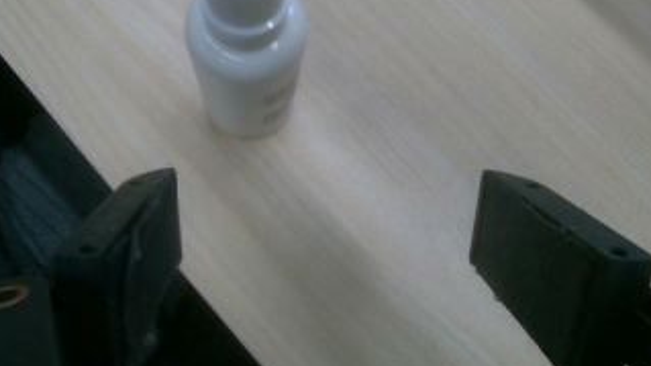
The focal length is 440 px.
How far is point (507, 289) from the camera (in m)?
0.09
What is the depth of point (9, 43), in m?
0.15
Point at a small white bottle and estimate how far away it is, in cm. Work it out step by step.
Pixel: (247, 37)
Edges: (184, 28), (307, 28)
Size in pixels = 307 - 184 = 123 px
Real size: about 2.9 cm
Depth = focal length * real size / size in pixels = 440 * 2.9 / 123 = 10.4 cm
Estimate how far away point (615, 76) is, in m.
0.17
